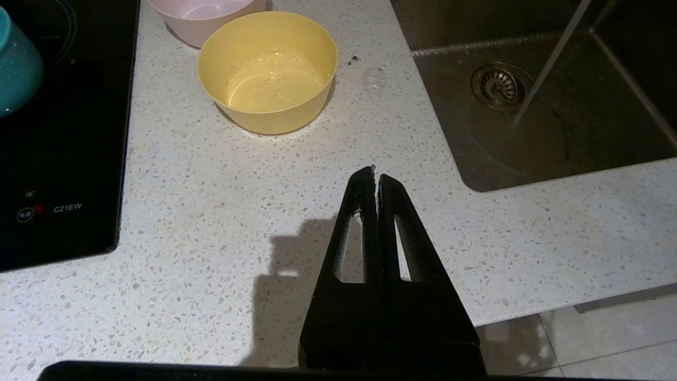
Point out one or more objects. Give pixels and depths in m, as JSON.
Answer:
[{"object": "yellow bowl", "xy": [268, 72], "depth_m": 0.340}]

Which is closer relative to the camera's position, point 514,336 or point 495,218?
point 495,218

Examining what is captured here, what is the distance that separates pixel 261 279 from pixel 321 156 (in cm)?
11.5

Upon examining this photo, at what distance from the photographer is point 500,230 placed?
10.67 inches

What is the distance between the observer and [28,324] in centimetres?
24.3

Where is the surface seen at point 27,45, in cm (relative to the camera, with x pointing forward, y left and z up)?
(30.3, 27.7, 13.5)

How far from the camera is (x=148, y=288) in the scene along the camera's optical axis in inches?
10.03

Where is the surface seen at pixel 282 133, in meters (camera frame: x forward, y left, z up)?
(0.310, 0.051, 0.057)

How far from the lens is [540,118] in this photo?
1.971ft

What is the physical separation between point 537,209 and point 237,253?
0.243 m

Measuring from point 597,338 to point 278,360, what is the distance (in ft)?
3.650

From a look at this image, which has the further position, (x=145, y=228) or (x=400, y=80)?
(x=400, y=80)

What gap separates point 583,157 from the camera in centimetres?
56.1

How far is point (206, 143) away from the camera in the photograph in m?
0.308

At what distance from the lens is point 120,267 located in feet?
0.857

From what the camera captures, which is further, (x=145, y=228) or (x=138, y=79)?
(x=138, y=79)

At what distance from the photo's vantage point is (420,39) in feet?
2.061

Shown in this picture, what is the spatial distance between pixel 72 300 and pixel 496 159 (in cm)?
57.0
